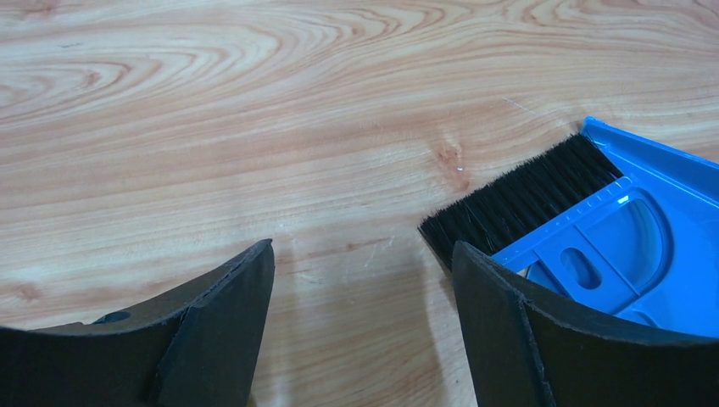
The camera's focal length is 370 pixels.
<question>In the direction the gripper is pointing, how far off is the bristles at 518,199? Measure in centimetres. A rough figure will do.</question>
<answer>4 cm</answer>
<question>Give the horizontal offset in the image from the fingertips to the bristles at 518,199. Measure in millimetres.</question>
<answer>Right by 76 mm</answer>
